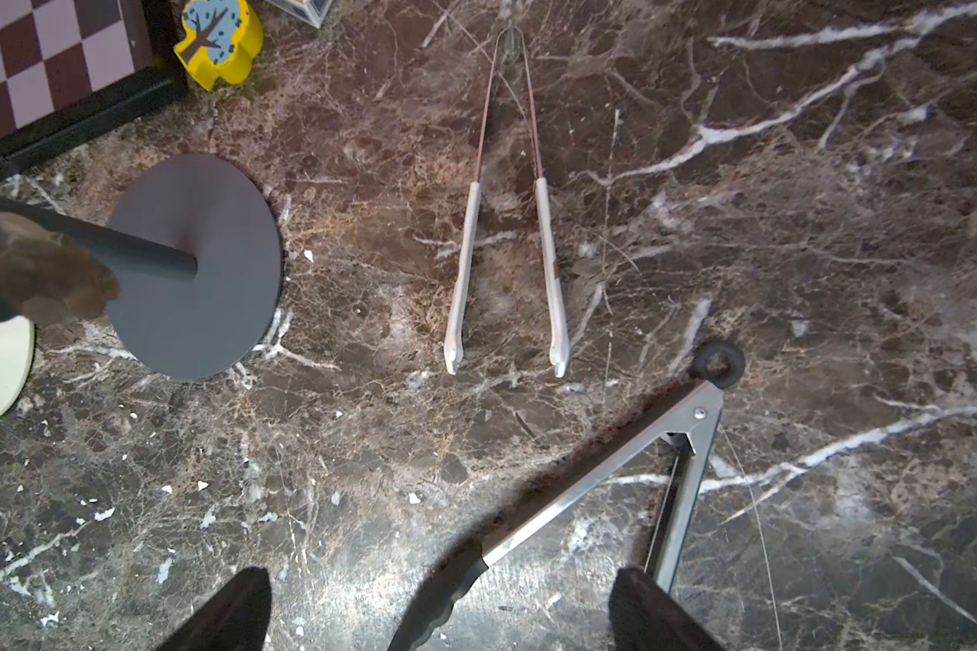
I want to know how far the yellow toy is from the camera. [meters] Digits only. 0.248
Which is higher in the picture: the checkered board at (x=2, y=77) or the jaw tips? the checkered board at (x=2, y=77)
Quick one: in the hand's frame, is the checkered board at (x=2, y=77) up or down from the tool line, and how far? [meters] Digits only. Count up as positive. 0.129
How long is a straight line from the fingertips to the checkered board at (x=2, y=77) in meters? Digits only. 0.406
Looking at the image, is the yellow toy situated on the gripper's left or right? left
